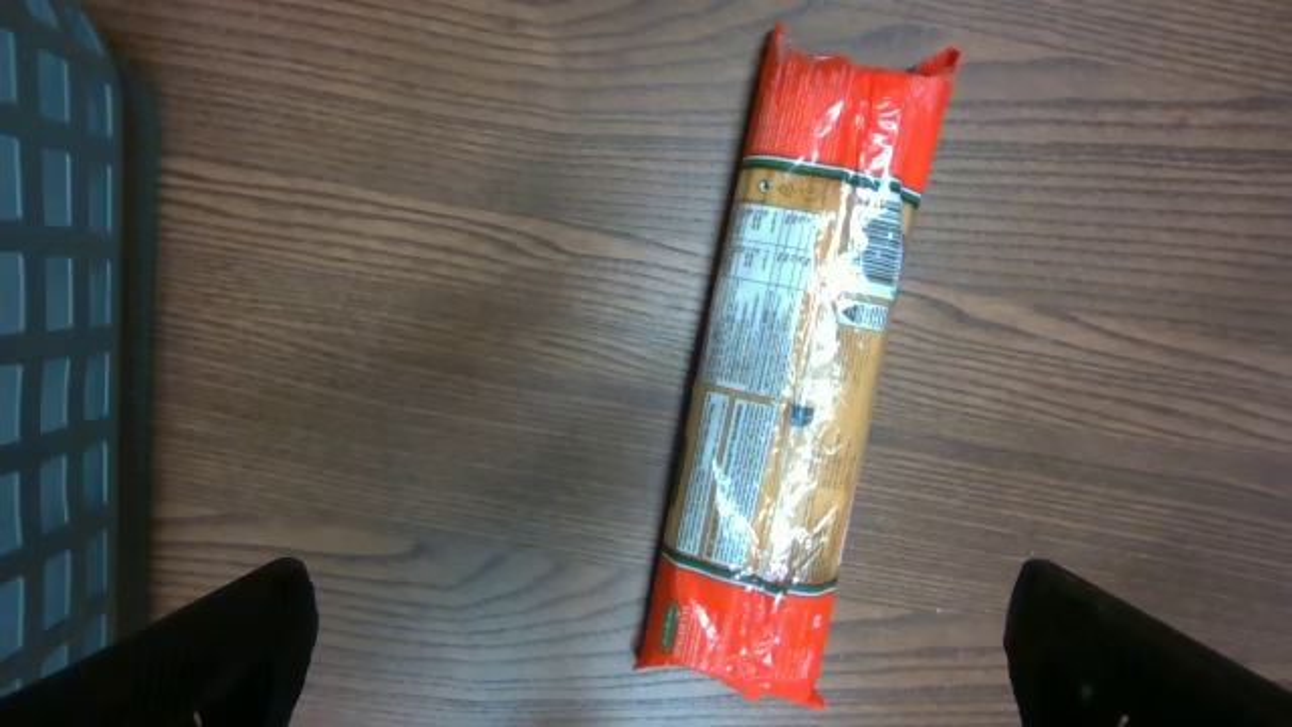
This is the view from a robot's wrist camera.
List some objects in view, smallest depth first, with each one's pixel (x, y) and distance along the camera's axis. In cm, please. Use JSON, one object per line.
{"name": "blue-gray plastic basket", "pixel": [61, 89], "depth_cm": 22.2}
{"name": "red spaghetti package", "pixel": [838, 154], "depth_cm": 27.5}

